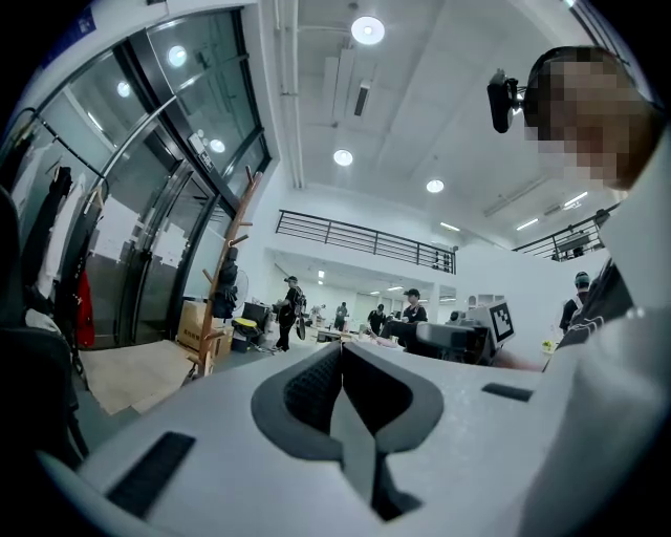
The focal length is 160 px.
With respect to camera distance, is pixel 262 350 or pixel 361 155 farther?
pixel 361 155

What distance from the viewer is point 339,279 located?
20.939 ft

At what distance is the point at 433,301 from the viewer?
433.9cm

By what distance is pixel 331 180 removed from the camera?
5053 millimetres

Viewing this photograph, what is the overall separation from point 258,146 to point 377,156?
10.591 ft

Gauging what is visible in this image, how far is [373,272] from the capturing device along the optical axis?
14.717ft

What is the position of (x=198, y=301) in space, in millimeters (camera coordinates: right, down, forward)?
(-2435, 628, 2213)

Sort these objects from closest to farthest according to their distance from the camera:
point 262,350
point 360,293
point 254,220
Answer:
point 262,350, point 254,220, point 360,293

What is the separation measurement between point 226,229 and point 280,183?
1.991 meters

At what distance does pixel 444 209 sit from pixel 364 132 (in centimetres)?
404.1

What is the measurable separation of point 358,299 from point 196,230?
588.1cm

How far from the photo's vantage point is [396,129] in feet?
10.260

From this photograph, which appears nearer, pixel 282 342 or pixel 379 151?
pixel 282 342

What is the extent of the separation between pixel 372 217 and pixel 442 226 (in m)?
3.613

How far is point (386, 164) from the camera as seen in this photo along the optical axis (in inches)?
164.60

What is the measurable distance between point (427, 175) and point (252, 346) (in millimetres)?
6439

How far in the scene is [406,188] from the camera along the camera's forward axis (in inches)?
190.70

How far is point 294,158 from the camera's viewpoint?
12.143 ft

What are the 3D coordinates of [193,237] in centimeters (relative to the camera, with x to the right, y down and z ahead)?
(-217.8, -42.8, 188.2)

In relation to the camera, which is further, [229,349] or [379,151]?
[379,151]

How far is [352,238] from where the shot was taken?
14.810ft

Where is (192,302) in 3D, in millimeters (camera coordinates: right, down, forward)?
(-2103, 534, 1784)

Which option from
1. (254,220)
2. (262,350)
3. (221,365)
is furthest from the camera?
(254,220)
